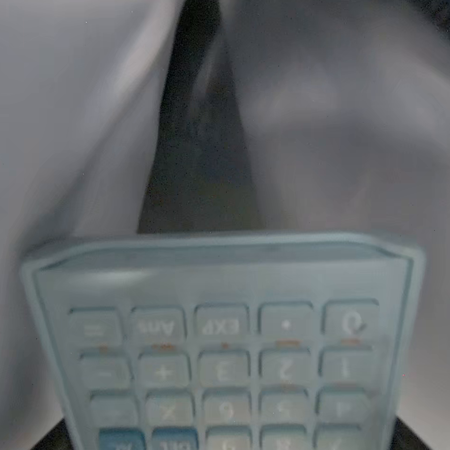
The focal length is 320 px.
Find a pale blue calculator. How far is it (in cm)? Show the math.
Pixel: (223, 348)
Endpoints: (56, 385), (400, 385)
Apparent size = 400 - 56 = 344 px
Physical size ~ 8.2 cm
Distance from the camera = focal length * physical size / apparent size = 320 * 8.2 / 344 = 7.6 cm
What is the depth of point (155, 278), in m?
0.069
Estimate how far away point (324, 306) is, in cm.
7.0
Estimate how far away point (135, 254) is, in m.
0.071
